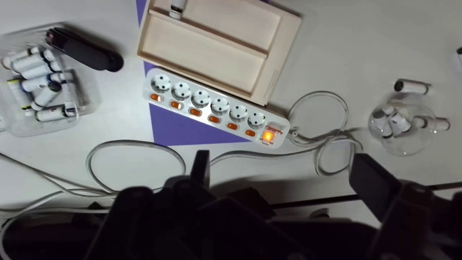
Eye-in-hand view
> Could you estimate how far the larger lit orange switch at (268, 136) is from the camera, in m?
~0.574m.
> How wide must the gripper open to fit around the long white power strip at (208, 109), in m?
~0.072m.
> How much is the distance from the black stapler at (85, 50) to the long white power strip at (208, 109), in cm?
~25.9cm.
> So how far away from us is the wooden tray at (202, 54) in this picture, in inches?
~21.6in.
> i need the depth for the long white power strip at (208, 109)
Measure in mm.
~550mm.
